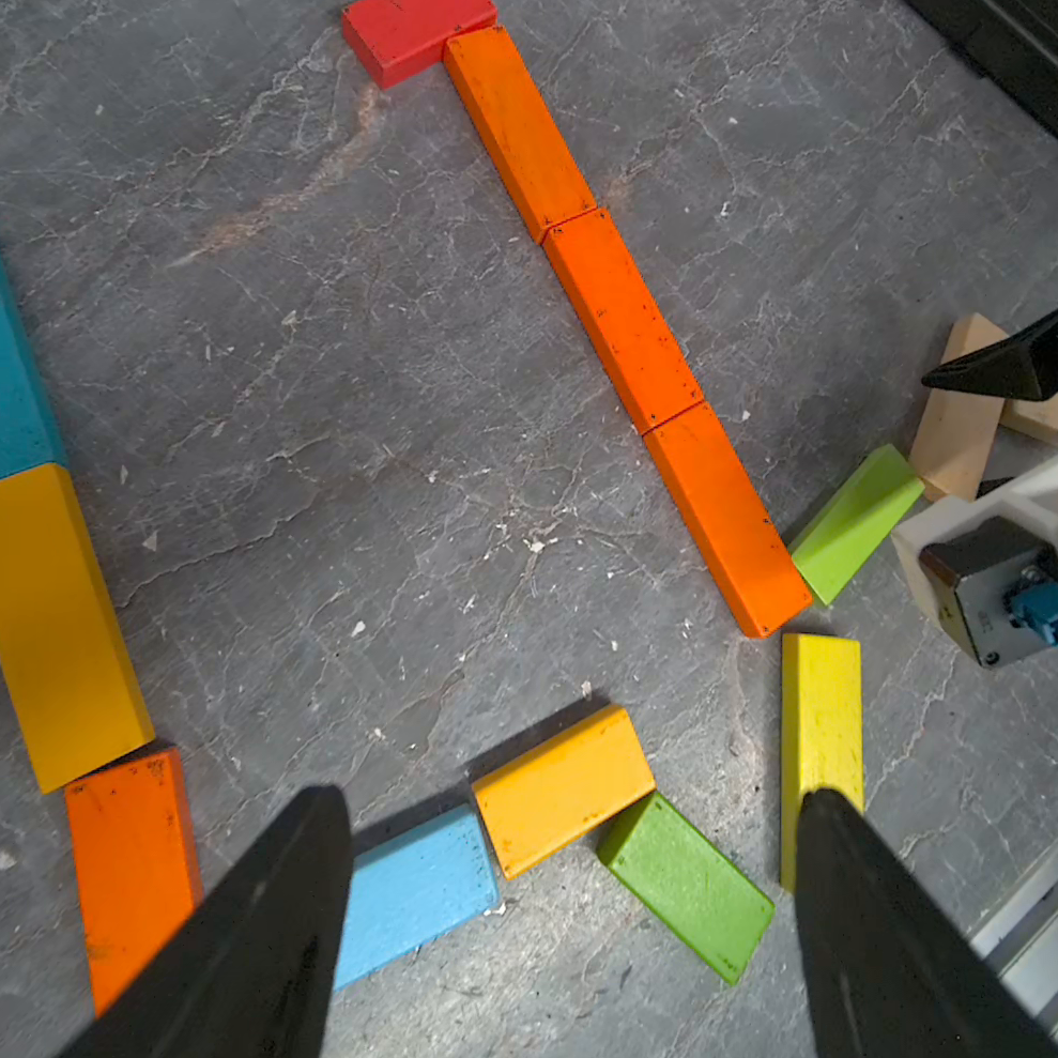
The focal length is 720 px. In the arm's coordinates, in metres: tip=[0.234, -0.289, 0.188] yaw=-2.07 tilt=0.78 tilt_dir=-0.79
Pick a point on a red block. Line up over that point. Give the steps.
Red block: at (418, 13)
Going straight down, the gripper lands at: (433, 711)
Error right in the image ≈ -0.020 m
Error up in the image ≈ 0.264 m
Image right, in the arm's axes = (cos(yaw), sin(yaw)) = (cos(-2.07), sin(-2.07)) = (-0.479, -0.878)
Image up, in the arm's axes = (-sin(yaw), cos(yaw)) = (0.878, -0.479)
Move = error right × image right + error up × image up = -0.020 × (-0.479, -0.878) + 0.264 × (0.878, -0.479) = (0.241, -0.109) m
New position = tip + move = (0.234, -0.289) + (0.241, -0.109) = (0.475, -0.398) m
Distance to move = √(0.241² + (-0.109)²) = 0.265 m
Lined up to begin with (within 0.02 m)? 0.265 ≥ 0.02, so no
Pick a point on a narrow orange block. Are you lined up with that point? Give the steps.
Narrow orange block: at (125, 807)
Going straight down, the gripper lands at: (433, 711)
Error right in the image ≈ -0.092 m
Error up in the image ≈ -0.022 m
Image right, in the arm's axes = (cos(yaw), sin(yaw)) = (cos(-2.07), sin(-2.07)) = (-0.479, -0.878)
Image up, in the arm's axes = (-sin(yaw), cos(yaw)) = (0.878, -0.479)
Move = error right × image right + error up × image up = -0.092 × (-0.479, -0.878) + (-0.022) × (0.878, -0.479) = (0.025, 0.091) m
New position = tip + move = (0.234, -0.289) + (0.025, 0.091) = (0.259, -0.198) m
Distance to move = √(0.025² + 0.091²) = 0.094 m
Lined up (within 0.02 m)? 0.094 ≥ 0.02, so no
